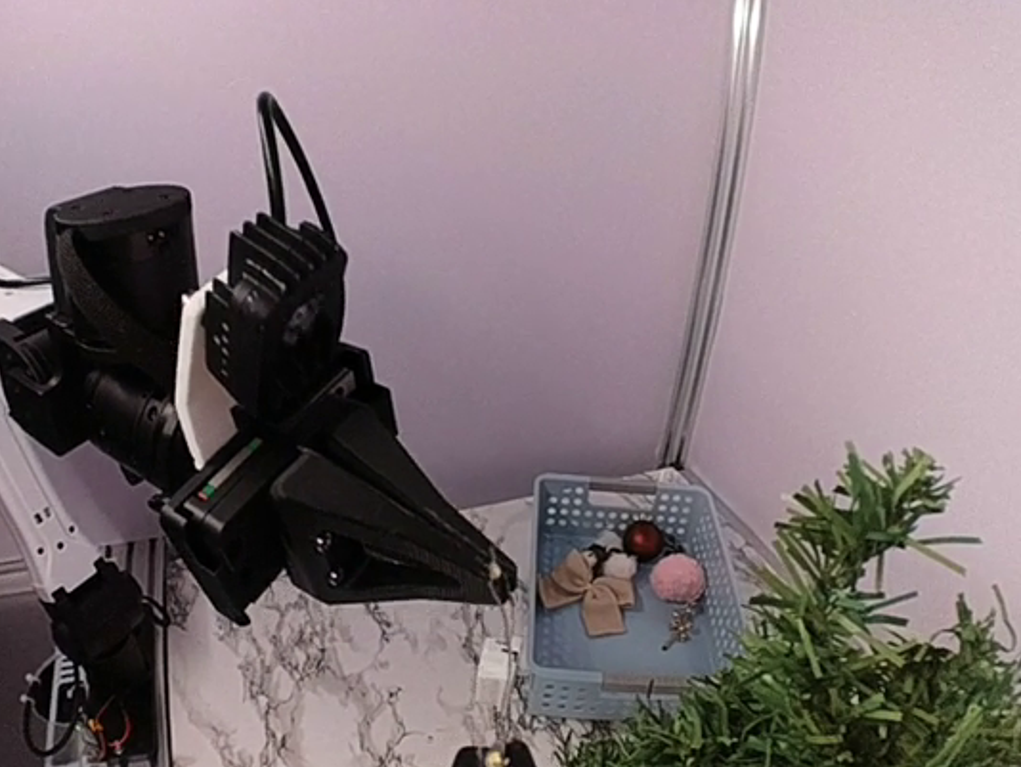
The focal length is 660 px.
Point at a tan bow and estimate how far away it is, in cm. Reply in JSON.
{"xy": [605, 597], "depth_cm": 69.2}
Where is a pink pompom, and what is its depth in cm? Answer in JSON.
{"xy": [677, 578], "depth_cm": 68.3}
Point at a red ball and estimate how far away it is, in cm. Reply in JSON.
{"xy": [643, 538], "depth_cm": 74.4}
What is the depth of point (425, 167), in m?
0.650
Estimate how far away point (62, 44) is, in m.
0.442
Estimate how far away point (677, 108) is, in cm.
71.6
